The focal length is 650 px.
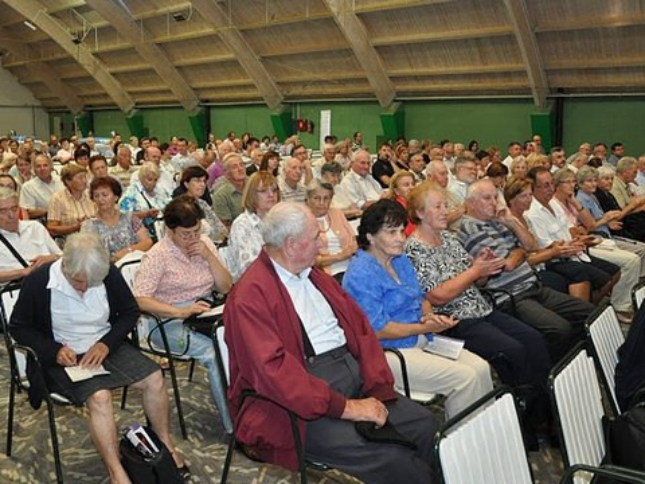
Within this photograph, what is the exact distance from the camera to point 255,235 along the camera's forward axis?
13.7ft

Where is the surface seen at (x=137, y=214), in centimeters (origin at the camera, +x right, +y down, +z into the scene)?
(-163, -24, 574)

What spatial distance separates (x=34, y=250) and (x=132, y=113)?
64.6ft

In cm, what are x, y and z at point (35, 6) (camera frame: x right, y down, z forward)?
(-849, -698, 1922)

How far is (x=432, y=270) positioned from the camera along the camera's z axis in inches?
133

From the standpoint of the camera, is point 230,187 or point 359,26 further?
point 359,26

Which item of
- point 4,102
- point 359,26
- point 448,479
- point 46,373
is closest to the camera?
point 448,479

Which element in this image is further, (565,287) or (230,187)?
(230,187)

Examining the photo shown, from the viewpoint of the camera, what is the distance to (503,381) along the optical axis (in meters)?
3.39

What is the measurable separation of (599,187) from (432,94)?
31.7 feet

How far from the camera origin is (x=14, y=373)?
300 centimetres

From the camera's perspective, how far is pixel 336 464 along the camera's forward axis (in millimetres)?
2296

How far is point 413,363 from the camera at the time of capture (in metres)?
2.95

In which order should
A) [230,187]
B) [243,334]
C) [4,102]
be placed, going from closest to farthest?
[243,334] < [230,187] < [4,102]

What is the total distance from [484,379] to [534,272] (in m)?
1.53

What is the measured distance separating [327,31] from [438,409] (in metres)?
13.0

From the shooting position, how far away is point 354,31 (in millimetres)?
14537

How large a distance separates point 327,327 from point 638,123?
504 inches

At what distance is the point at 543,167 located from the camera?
550 cm

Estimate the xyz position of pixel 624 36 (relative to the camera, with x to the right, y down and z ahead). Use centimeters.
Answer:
(553, -376, 1209)

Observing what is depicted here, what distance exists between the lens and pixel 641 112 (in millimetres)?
13319

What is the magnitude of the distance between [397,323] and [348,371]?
52cm

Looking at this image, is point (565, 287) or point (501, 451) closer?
point (501, 451)
